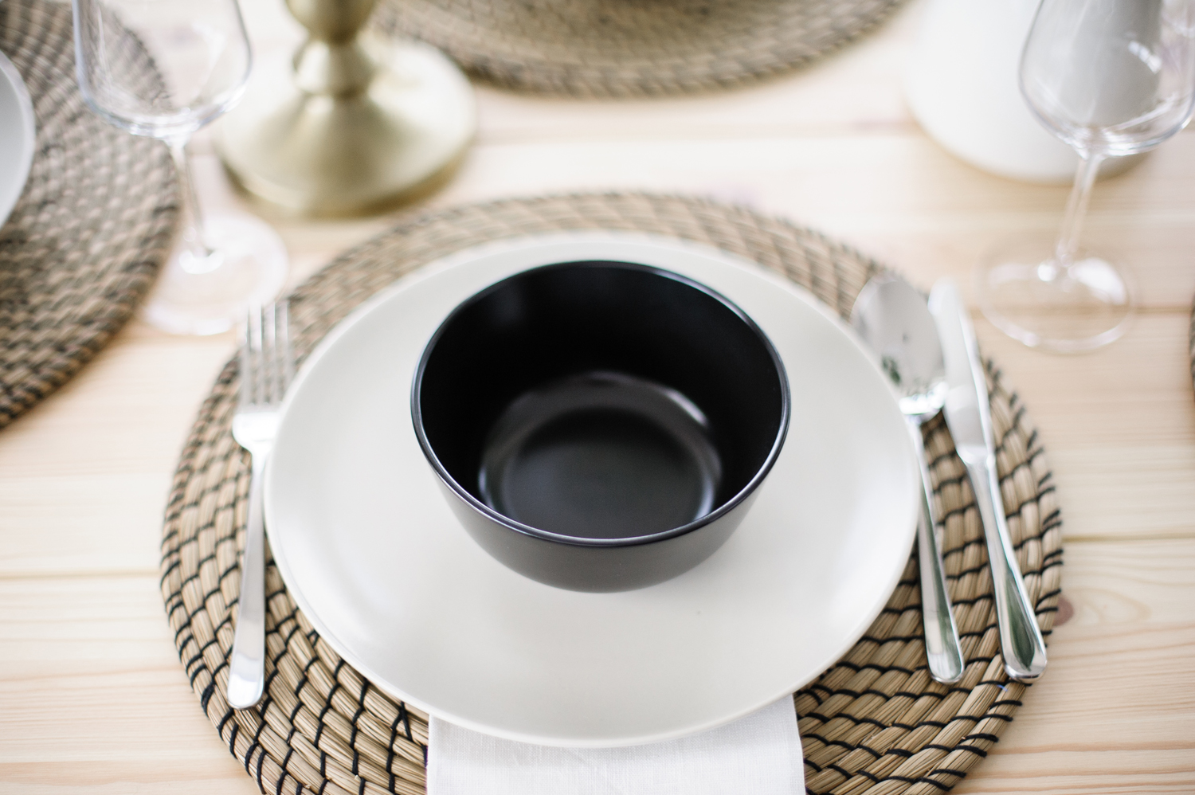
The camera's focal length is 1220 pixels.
**Question:** How far apart, point to point, are the white ceramic plate at pixel (585, 640) and the silver spoon at pixel (919, 403) (cm)?
**Answer:** 19.5 centimeters

**Question:** Which is closer to the camera if you compare the silver fork and the white cloth napkin?
**Answer:** The white cloth napkin

**Question:** Report the depth value at the white ceramic plate at pixel (585, 640). (in cm)
**Answer:** 44.3 centimeters

**Question:** The silver spoon: less than 99 centimeters from camera?
**Answer:** Yes

**Question:** Distance from camera to point (117, 382): does it exceed 100 centimeters?
**Answer:** No

**Question:** Which of point (1166, 503) and point (648, 629) is the camera farther from?
**Answer:** Point (1166, 503)

